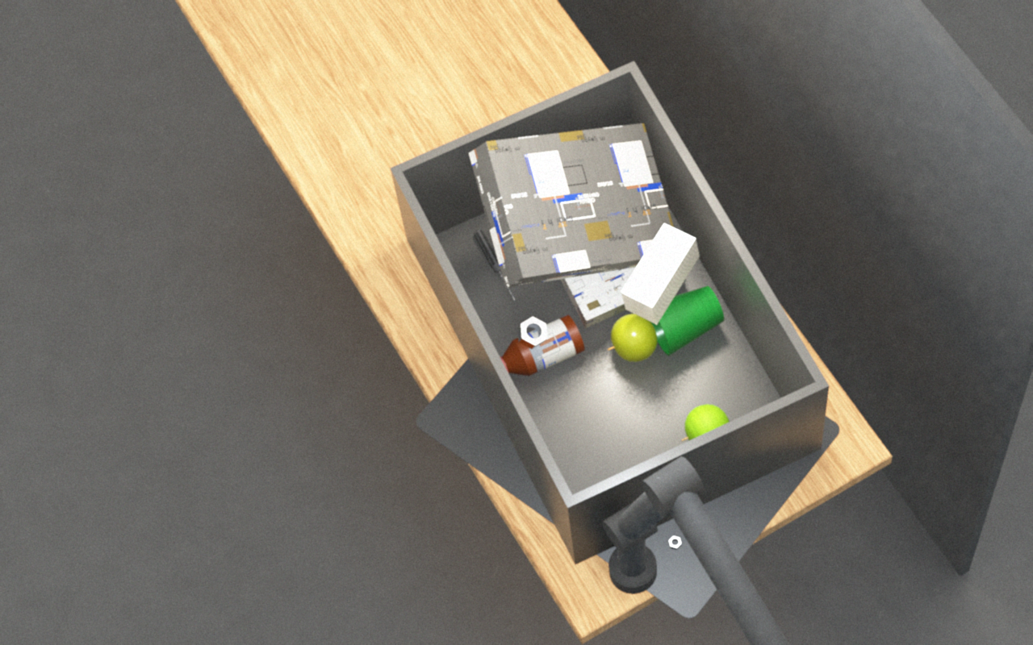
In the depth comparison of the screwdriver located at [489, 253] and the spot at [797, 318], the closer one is the screwdriver located at [489, 253].
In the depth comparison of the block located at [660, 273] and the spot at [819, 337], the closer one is the block located at [660, 273].
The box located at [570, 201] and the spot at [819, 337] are 0.94 metres apart.
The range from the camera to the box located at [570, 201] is 3.27 metres.
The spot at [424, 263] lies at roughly 3.41 metres from the camera.
